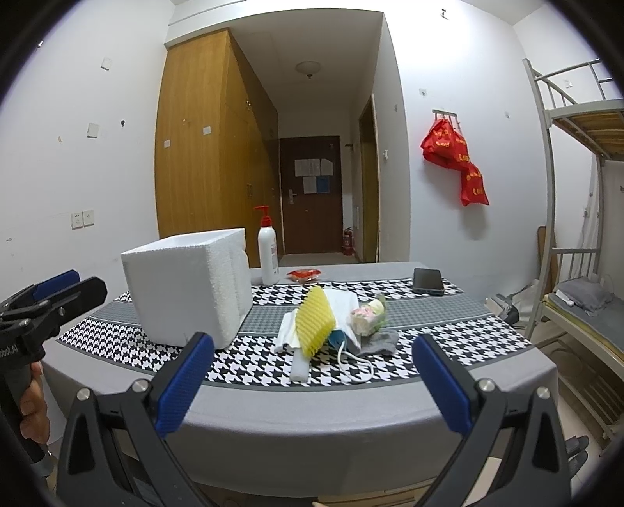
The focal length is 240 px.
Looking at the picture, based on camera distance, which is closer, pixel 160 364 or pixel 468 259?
pixel 160 364

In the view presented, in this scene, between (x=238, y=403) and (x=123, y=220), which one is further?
(x=123, y=220)

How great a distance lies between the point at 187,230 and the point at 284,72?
2.229 m

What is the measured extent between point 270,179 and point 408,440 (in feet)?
10.965

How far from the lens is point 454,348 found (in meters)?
0.298

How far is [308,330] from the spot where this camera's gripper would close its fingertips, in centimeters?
18.9

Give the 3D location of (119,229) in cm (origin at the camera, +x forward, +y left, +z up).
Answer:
(116.2, 124.4, 23.7)

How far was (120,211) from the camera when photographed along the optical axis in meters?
1.152

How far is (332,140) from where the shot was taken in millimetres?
3710

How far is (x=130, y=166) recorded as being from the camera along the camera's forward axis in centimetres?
118.9

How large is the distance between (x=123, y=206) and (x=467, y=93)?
8.442 ft

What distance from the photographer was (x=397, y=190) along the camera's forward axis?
162.9 centimetres

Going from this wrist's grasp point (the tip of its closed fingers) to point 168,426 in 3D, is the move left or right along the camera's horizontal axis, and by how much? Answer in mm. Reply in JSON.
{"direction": "left", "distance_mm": 51}

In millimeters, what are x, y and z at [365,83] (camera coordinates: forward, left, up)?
(2102, -604, 2088)

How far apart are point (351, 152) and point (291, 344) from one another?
12.653ft

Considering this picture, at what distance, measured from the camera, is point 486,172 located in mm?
1305

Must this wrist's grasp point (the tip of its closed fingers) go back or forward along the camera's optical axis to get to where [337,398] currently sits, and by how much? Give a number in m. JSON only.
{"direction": "forward", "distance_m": 0.109}

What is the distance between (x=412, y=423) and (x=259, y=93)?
3243 millimetres

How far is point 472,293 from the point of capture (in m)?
1.547

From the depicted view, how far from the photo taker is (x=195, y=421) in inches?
7.71

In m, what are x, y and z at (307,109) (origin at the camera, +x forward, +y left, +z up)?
(3.558, 0.086, 2.737)

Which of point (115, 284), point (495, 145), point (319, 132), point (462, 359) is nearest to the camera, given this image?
point (462, 359)

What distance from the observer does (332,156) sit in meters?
3.790

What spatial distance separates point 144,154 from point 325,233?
3.216 metres

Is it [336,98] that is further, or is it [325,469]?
[336,98]

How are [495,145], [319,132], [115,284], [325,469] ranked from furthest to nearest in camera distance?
[319,132] > [495,145] > [115,284] > [325,469]

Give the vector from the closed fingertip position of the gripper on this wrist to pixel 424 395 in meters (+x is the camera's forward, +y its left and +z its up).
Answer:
(0.094, -0.127, -0.112)
